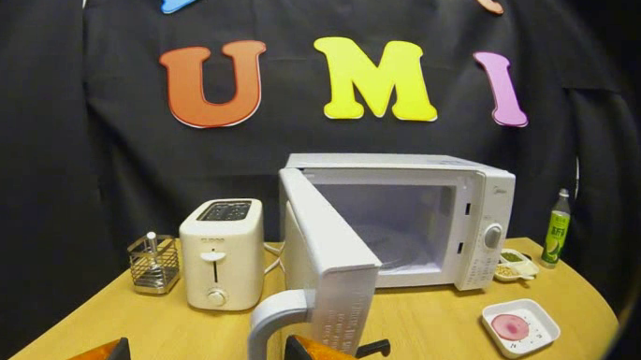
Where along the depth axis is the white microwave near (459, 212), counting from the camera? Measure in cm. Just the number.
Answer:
47.1
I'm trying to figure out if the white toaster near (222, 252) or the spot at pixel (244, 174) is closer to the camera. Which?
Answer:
white toaster near (222, 252)
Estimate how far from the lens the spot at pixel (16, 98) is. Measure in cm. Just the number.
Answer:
42.2
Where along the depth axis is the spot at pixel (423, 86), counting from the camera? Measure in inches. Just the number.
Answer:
32.9
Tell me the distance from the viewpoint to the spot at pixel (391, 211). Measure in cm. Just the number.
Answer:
63.2
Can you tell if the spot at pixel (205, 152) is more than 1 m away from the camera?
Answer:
no
